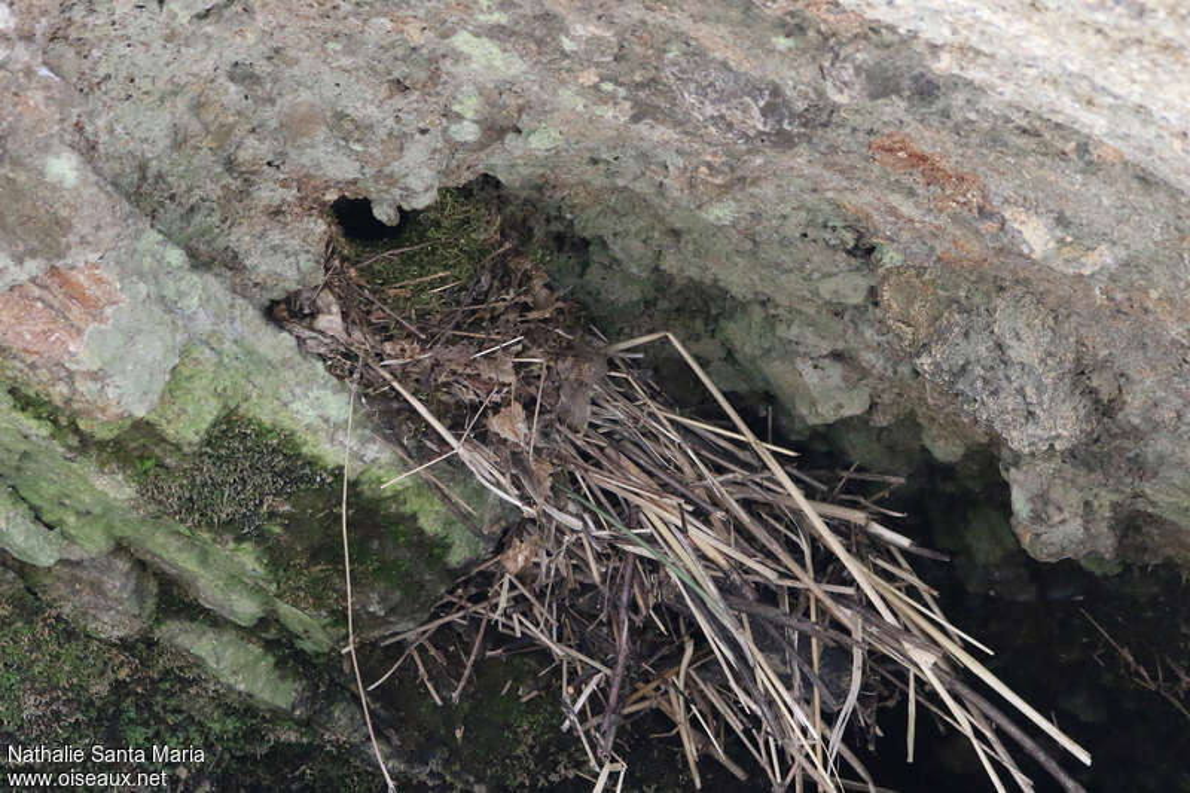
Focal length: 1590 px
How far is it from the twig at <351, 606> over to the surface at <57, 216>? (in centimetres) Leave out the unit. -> 23.8
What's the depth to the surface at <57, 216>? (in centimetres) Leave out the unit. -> 66.0
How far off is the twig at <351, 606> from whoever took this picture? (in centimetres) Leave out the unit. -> 78.0
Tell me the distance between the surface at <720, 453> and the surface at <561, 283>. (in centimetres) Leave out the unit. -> 13.0
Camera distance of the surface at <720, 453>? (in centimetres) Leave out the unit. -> 88.0
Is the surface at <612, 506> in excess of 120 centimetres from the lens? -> no
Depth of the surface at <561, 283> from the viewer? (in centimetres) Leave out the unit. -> 85.1
